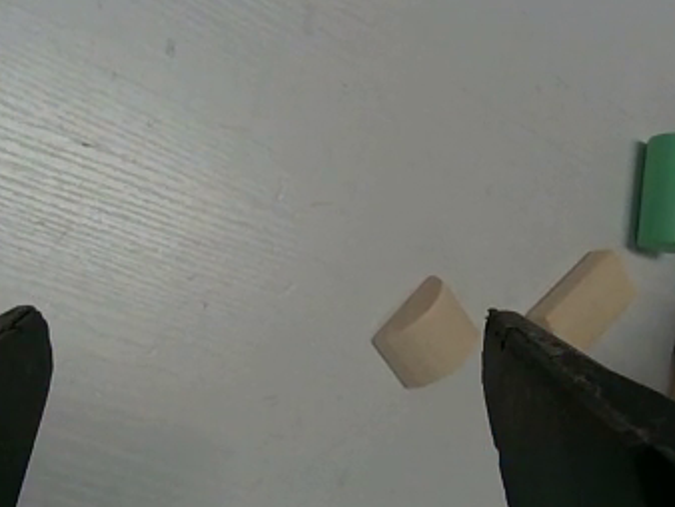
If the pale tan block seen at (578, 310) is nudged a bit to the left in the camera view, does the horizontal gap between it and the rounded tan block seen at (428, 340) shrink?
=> yes
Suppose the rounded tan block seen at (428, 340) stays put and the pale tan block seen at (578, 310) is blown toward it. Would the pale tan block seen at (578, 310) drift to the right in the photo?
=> no
